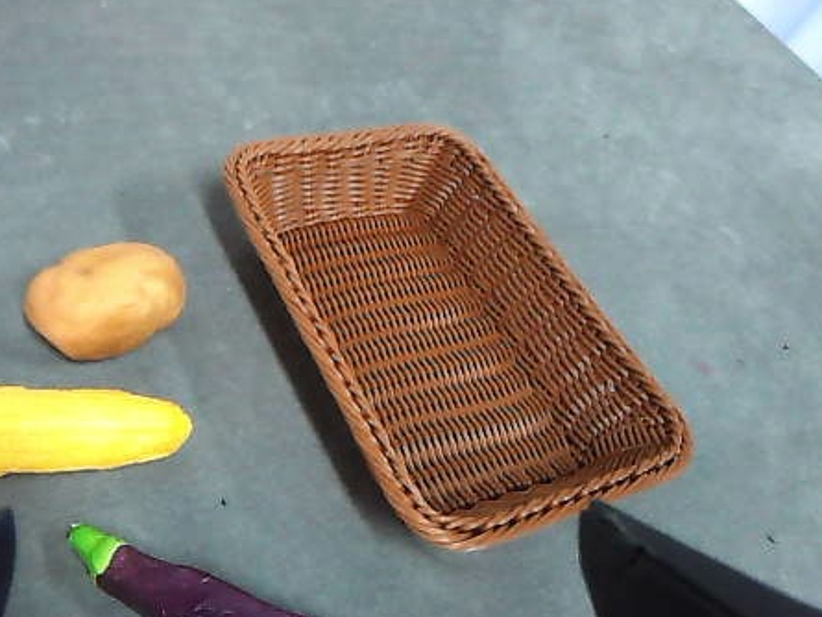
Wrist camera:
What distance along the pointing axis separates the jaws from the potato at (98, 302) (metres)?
0.315 m
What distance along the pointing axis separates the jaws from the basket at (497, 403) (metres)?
0.372 m
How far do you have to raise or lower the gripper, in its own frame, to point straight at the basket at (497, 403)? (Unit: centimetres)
13.7 cm down
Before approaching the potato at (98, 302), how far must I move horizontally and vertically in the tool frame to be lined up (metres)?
0.107 m left, 0.054 m down
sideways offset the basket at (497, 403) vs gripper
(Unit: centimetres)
12.4 cm right
